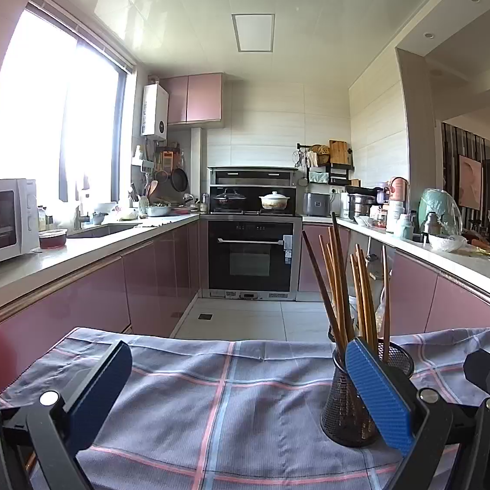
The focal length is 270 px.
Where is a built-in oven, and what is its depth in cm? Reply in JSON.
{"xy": [252, 256], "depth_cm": 238.6}
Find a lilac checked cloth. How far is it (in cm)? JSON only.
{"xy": [211, 449], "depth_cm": 22.4}
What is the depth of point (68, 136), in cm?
133.0
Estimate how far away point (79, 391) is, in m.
0.071
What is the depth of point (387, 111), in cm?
160.0
